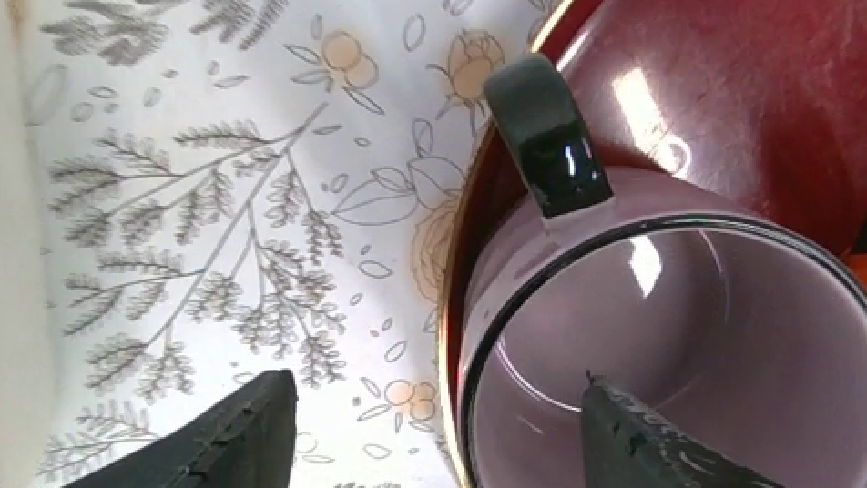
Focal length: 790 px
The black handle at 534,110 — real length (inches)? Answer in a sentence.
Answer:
The longest side of the black handle at 534,110 is approximately 1.3 in.
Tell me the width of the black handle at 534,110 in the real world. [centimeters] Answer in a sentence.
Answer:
To fit around the black handle at 534,110, the fingers should spread 1.6 cm.
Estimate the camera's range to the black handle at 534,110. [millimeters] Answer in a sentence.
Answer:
The black handle at 534,110 appears at a camera distance of 157 mm.
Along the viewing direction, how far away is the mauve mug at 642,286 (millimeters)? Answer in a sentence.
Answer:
From where the picture was taken, the mauve mug at 642,286 is about 231 mm away.
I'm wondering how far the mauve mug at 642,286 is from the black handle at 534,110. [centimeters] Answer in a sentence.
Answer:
The vector from the black handle at 534,110 to the mauve mug at 642,286 has a length of 9.1 cm.
